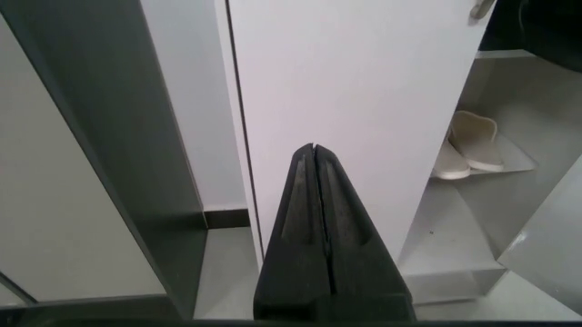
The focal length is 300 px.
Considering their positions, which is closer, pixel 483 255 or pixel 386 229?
pixel 386 229

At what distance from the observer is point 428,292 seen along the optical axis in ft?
2.127

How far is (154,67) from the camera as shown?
518mm

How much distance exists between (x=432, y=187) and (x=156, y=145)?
0.623 m

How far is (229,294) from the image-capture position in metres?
0.682

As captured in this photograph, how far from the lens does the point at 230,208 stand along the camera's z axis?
787 mm

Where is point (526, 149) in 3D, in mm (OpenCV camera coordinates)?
(409, -32, 512)

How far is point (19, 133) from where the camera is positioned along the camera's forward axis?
12.13 inches

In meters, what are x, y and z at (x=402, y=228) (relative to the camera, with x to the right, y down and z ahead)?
(0.176, 0.096, 0.469)

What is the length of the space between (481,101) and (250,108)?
0.549 metres

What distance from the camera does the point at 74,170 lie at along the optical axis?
34.5 cm

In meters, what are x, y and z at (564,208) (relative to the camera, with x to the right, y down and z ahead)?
(0.420, 0.063, 0.453)

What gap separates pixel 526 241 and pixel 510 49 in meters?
0.355

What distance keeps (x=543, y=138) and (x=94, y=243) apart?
72.1cm

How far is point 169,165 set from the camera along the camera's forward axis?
573 millimetres

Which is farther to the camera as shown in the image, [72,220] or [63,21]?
[72,220]

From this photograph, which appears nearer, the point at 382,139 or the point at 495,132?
the point at 382,139

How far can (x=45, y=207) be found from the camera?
37.9 cm

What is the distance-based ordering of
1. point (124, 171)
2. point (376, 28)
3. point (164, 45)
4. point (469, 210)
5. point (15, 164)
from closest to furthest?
point (376, 28), point (15, 164), point (124, 171), point (164, 45), point (469, 210)

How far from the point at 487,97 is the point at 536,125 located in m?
0.138

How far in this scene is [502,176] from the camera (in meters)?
0.571

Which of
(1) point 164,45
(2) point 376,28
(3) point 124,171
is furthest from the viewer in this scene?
(1) point 164,45

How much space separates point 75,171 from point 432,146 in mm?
430
